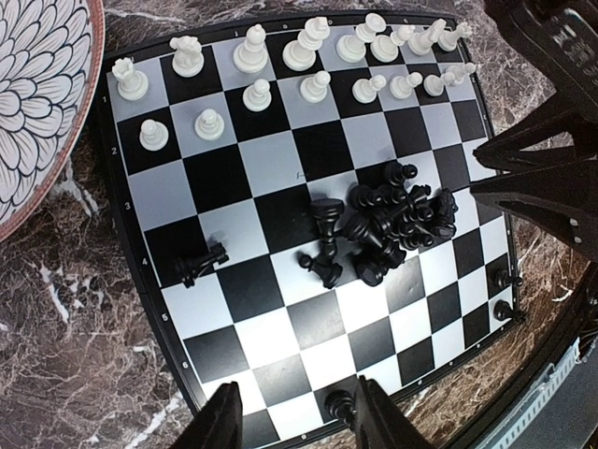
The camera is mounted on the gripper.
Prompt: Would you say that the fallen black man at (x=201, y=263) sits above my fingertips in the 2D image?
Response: yes

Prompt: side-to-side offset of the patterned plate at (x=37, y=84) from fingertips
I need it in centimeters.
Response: left: 16.2 cm

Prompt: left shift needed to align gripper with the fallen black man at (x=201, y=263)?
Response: yes

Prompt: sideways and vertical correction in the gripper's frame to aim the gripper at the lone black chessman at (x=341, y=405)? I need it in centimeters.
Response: right: 3.0 cm and down: 9.4 cm

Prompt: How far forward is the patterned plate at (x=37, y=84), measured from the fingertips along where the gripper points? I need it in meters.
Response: roughly 0.104 m

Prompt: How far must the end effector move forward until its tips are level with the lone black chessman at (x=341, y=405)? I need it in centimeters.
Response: roughly 5.9 cm

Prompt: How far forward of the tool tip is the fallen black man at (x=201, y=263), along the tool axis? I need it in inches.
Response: roughly 3.0 in

